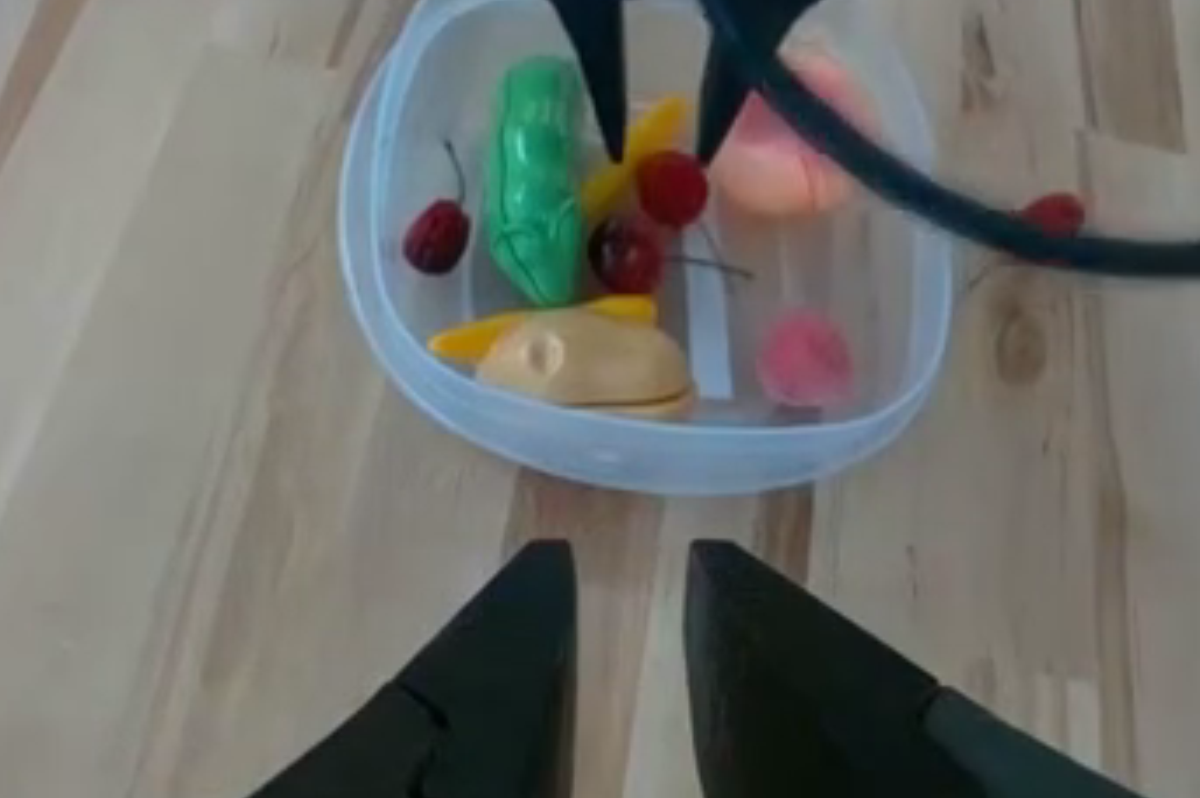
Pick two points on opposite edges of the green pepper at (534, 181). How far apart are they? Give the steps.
Real span ≈ 2.6 cm
Endpoints: (488, 181), (575, 181)
Span in the image = 575 − 488 = 87 px
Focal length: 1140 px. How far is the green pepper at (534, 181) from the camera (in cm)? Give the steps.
Distance = focal length × real span ÷ span in the image = 1140 × 2.6 ÷ 87 = 34.1 cm
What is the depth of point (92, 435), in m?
0.315
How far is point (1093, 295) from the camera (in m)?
0.381
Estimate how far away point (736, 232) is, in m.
0.368
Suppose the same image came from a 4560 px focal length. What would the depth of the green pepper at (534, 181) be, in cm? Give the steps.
Distance = focal length × real span ÷ span in the image = 4560 × 2.6 ÷ 87 = 136.3 cm
